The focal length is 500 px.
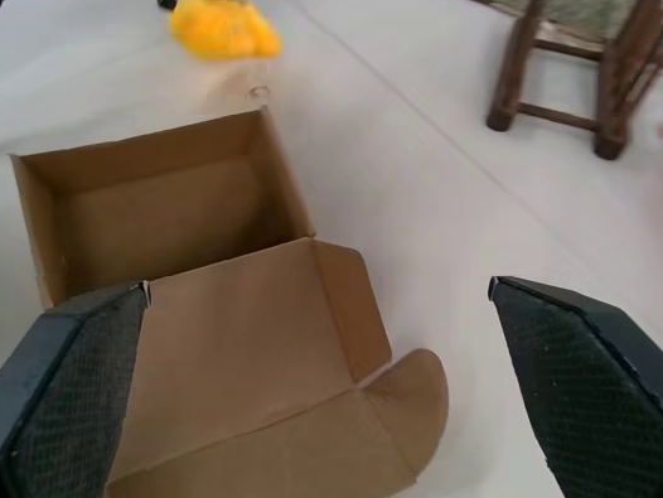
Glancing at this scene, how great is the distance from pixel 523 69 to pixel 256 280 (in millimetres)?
380

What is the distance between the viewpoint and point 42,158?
262mm

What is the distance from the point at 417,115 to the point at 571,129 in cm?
14.0

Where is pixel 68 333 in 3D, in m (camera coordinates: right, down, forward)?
(-0.037, 0.012, 0.067)

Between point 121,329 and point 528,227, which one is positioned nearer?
point 121,329

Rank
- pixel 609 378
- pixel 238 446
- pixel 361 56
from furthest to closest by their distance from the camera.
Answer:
pixel 361 56, pixel 238 446, pixel 609 378

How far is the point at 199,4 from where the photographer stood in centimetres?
36.9

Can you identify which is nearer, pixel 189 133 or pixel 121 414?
pixel 121 414

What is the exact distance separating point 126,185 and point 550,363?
28.6 centimetres

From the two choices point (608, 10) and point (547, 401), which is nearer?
point (547, 401)

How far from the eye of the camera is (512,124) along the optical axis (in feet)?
1.515

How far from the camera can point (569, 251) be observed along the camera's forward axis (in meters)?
0.358

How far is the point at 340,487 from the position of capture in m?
0.232

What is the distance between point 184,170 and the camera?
1.049ft

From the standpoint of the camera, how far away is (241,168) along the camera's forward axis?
1.082 ft

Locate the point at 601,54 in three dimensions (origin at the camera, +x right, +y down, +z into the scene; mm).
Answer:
(292, -210, 552)

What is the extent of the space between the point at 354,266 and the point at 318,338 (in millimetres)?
49

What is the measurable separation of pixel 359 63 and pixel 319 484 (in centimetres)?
41.6

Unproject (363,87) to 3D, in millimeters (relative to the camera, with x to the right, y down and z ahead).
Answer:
(30, -157, 486)

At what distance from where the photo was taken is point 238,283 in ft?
0.837

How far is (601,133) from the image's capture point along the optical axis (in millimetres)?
442

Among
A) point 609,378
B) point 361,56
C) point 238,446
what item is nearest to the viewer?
point 609,378
